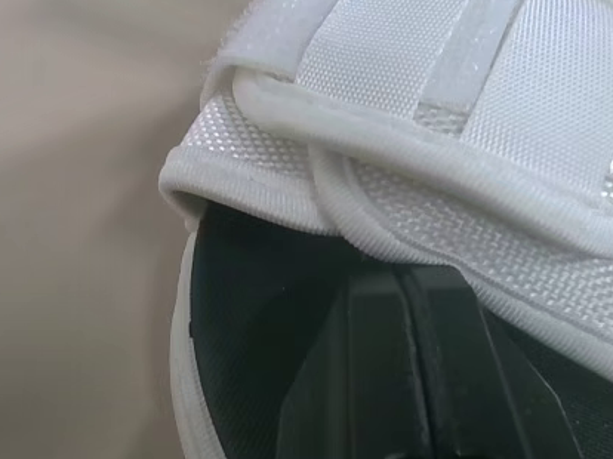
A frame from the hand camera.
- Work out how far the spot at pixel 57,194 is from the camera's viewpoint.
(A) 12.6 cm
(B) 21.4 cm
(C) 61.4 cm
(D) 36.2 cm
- (A)
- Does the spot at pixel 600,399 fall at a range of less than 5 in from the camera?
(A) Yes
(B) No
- (A)
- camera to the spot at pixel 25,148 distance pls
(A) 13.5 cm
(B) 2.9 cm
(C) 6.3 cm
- (A)
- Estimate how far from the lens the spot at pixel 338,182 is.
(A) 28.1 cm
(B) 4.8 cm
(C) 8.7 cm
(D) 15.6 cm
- (C)
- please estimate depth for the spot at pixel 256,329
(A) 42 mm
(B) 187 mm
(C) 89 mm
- (C)
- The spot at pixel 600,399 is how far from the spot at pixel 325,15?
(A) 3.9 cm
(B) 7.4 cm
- (B)
